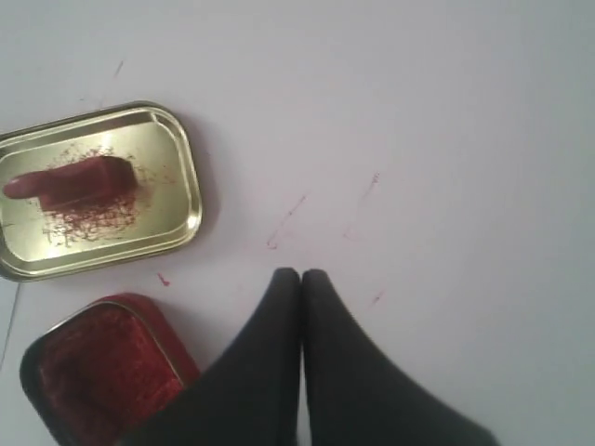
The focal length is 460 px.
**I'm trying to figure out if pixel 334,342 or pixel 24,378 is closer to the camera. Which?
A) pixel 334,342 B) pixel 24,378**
A

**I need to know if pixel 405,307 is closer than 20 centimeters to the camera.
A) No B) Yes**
A

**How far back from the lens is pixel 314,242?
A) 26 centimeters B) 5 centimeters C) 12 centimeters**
A

